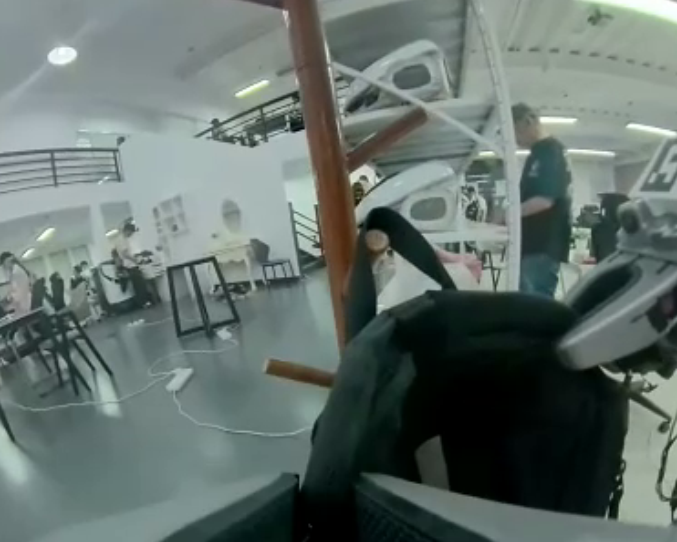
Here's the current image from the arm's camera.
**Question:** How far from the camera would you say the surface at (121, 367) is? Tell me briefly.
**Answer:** Its depth is about 188 centimetres.

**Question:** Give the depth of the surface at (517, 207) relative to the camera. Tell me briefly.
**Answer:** Close to 78 centimetres.

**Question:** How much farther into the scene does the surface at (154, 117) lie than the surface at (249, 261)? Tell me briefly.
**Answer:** 125 centimetres more distance.

